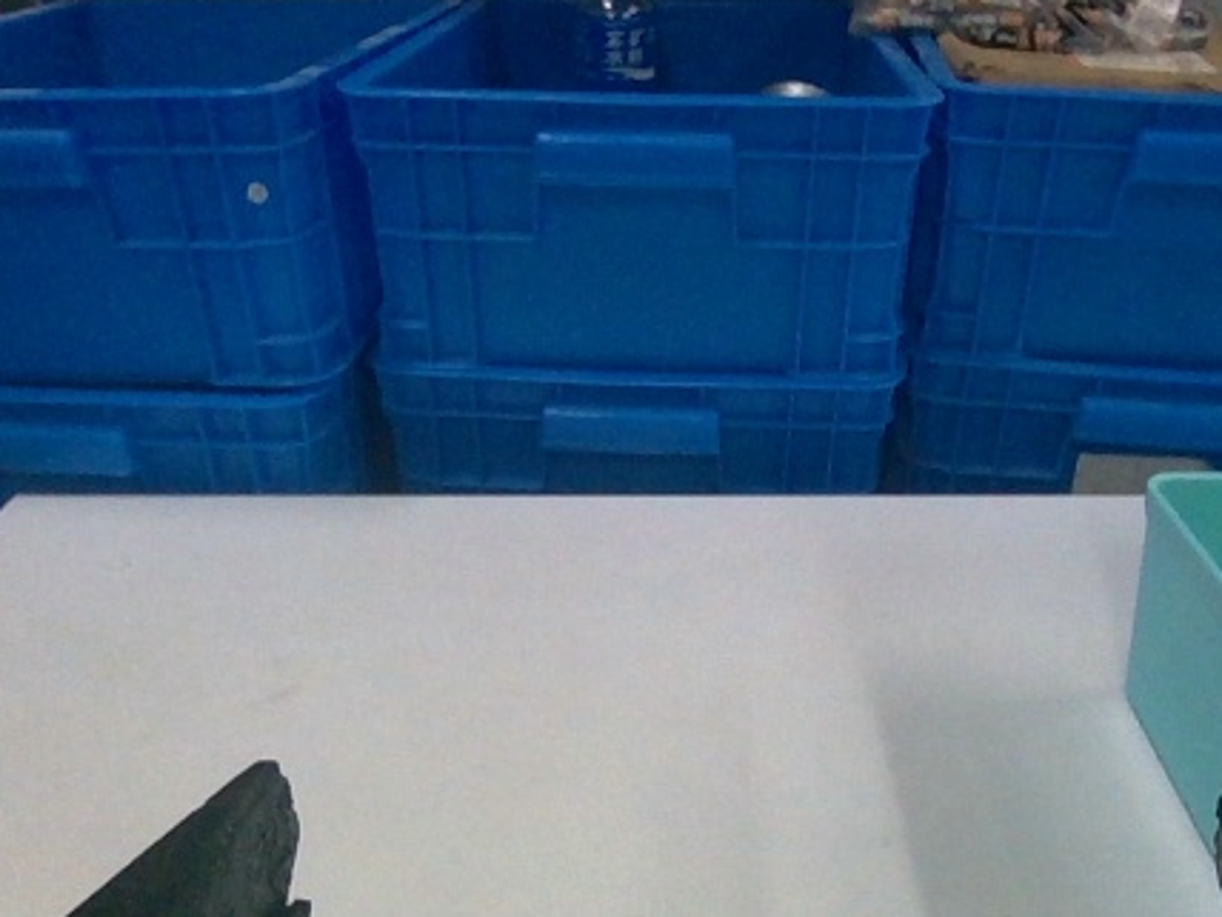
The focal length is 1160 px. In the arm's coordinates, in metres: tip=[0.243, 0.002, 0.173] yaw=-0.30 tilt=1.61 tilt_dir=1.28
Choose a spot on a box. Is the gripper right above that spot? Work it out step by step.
Box: pixel (1217, 635)
Where the gripper would land: below the picture
Error right in the picture ≈ 0.180 m
Error up in the picture ≈ 0.256 m
Picture right, in the arm's axes = (cos(yaw), sin(yaw)) = (cos(-0.30), sin(-0.30)) = (0.955, -0.296)
Picture up, in the arm's axes = (-sin(yaw), cos(yaw)) = (0.296, 0.955)
Move = error right × picture right + error up × picture up = 0.180 × (0.955, -0.296) + 0.256 × (0.296, 0.955) = (0.248, 0.191) m
Target = tip + move = (0.243, 0.002) + (0.248, 0.191) = (0.491, 0.193) m
Distance to move = √(0.248² + 0.191²) = 0.313 m
Lined up (within 0.02 m)? 0.313 ≥ 0.02, so no
